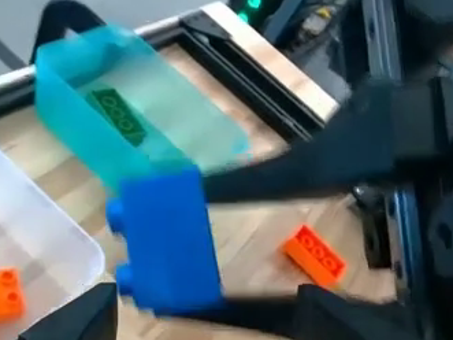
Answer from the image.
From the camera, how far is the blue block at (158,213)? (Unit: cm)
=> 14.1 cm
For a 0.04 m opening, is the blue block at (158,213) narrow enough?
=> yes
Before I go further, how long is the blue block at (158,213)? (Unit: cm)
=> 4.4 cm
